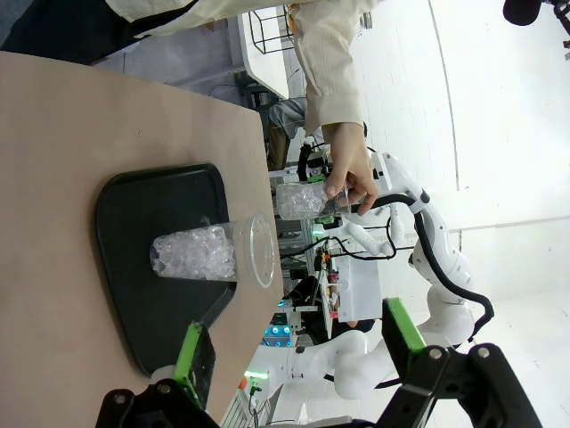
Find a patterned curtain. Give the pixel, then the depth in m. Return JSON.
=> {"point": null, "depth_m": null}
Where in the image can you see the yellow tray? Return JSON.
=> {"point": null}
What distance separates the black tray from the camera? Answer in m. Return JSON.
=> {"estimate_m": 0.3}
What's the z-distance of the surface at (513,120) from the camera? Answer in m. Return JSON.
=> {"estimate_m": 3.1}
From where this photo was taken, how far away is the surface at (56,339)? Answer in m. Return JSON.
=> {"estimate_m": 0.2}
